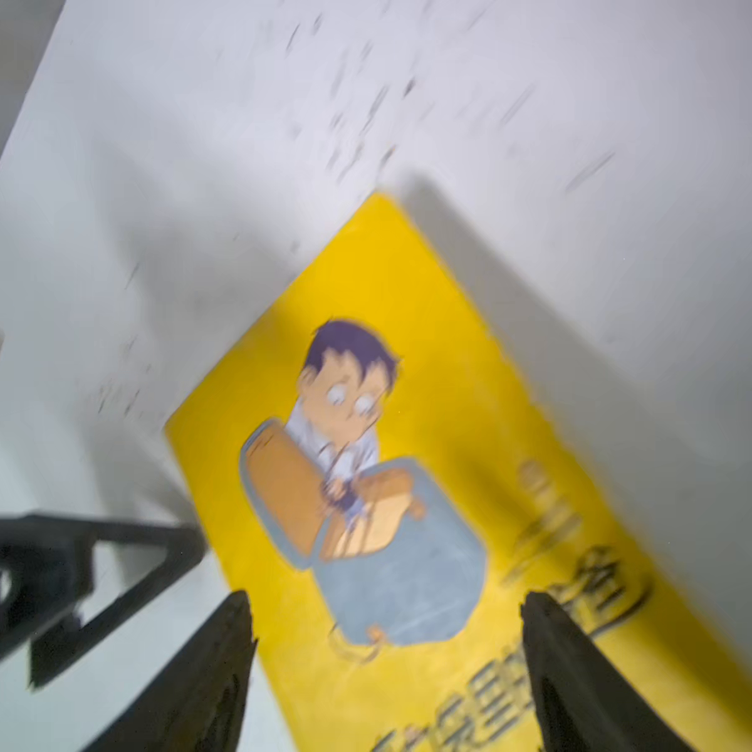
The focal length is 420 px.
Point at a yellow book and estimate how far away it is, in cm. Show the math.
Position in the image: (397, 499)
Endpoints: (279, 700), (585, 473)
Size in the image = sqrt((585 - 279)**2 + (700 - 473)**2) = 381 px
Actual size ~ 13.4 cm
Depth = focal length * actual size / size in the image = 420 * 13.4 / 381 = 14.8 cm
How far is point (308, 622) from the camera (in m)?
0.154
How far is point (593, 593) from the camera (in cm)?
12.0
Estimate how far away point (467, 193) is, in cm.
15.9
